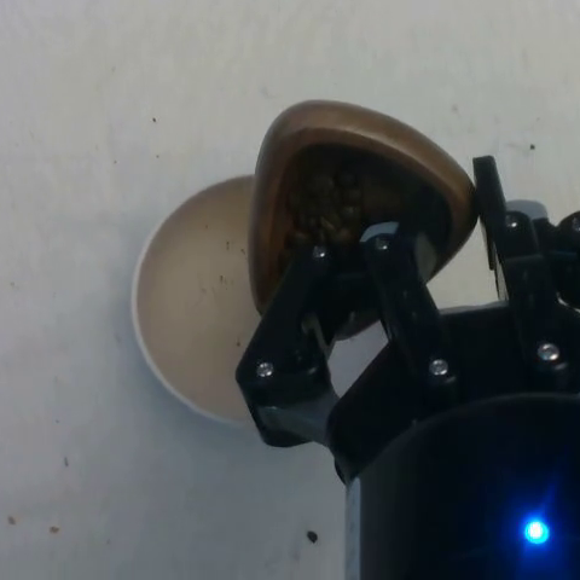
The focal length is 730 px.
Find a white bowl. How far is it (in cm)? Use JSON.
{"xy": [196, 317], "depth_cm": 38.2}
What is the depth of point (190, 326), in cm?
37.8
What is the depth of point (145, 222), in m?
0.381
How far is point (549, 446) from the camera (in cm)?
11.5
